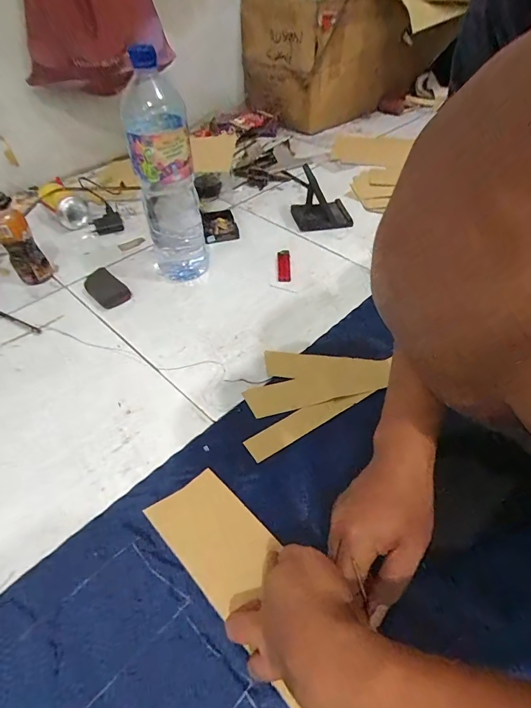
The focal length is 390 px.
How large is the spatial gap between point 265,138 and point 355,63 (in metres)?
0.324

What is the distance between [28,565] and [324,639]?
317 millimetres

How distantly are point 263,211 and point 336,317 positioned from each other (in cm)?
36.5

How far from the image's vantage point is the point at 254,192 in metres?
0.922

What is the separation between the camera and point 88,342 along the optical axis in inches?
22.87

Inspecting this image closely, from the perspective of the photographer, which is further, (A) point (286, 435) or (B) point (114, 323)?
(B) point (114, 323)

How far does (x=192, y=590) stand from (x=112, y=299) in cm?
45.2

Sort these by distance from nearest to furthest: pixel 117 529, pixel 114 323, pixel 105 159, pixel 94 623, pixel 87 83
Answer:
pixel 94 623 → pixel 117 529 → pixel 114 323 → pixel 87 83 → pixel 105 159

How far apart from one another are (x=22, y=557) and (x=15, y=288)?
478 millimetres

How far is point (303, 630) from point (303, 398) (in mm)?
307

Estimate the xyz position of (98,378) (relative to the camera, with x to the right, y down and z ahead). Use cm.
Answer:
(-22.9, 3.4, 53.6)

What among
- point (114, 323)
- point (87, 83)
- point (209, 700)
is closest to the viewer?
point (209, 700)

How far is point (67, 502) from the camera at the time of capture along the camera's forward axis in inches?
16.53

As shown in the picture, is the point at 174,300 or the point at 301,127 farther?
the point at 301,127

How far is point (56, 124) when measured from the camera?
3.095ft

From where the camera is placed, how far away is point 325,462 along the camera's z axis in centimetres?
44.0

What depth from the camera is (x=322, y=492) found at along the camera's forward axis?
1.367ft

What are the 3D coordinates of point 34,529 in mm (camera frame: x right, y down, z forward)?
(-238, 180, 402)

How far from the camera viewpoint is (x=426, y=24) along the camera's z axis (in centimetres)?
101.8

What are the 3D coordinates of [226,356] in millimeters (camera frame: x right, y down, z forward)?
(-56, 4, 560)

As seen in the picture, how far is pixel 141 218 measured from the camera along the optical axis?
2.745 ft

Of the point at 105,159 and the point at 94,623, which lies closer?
the point at 94,623

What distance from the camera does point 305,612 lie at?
22.8cm
